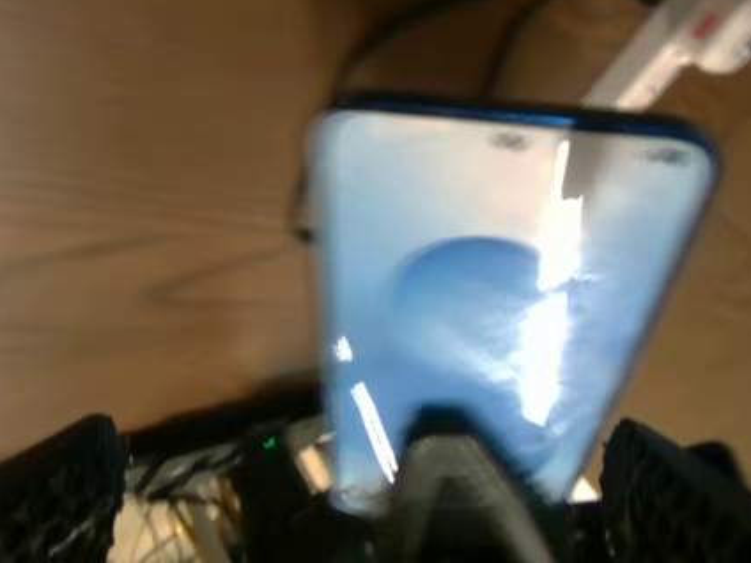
The phone has a width of 7.7 centimetres.
